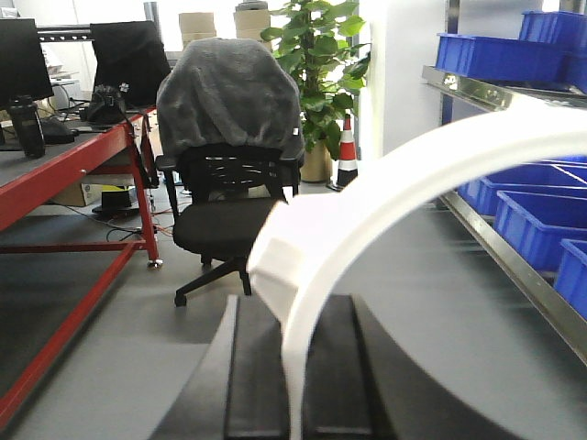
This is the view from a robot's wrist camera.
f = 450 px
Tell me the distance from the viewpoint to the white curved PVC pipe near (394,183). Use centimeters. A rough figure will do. Approximately 8 centimeters.
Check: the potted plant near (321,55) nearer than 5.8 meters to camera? Yep.
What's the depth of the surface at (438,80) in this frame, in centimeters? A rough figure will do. Somewhere near 219 centimeters.
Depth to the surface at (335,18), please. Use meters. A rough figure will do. Depth: 2.89 meters.
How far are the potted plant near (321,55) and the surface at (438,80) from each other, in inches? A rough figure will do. Best guess: 35 inches.
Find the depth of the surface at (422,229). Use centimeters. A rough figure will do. It's roughly 251 centimeters from the lens.
